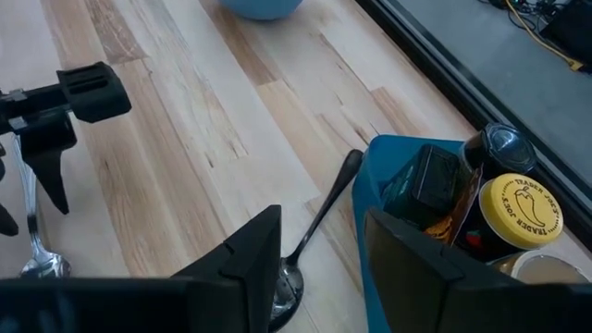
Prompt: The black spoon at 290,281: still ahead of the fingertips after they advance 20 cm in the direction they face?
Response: no

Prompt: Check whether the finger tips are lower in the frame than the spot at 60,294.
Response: no

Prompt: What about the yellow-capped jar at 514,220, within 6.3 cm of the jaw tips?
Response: no

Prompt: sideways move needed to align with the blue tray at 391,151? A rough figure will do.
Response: right: 7 cm

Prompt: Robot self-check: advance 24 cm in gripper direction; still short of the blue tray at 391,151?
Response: no

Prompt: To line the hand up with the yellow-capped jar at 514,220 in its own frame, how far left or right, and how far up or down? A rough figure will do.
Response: right: 12 cm, down: 4 cm

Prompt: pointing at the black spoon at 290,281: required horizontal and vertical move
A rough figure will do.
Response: left: 1 cm, down: 11 cm

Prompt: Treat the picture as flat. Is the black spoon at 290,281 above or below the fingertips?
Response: below

